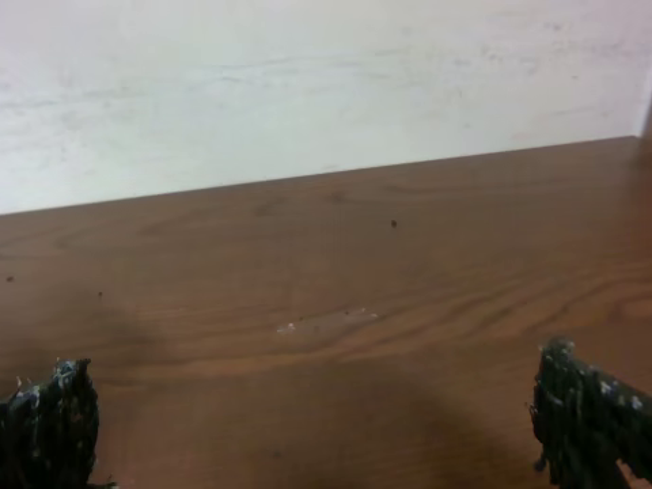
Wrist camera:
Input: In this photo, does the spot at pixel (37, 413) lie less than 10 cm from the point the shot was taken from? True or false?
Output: True.
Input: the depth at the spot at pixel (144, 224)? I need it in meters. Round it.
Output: 0.54 m.
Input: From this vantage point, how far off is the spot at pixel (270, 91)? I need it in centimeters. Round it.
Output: 56 cm.
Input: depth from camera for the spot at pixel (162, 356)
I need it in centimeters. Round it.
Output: 34 cm.
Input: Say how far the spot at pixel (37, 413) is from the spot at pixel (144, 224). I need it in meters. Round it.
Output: 0.50 m.
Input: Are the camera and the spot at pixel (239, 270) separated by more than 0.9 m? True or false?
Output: False.
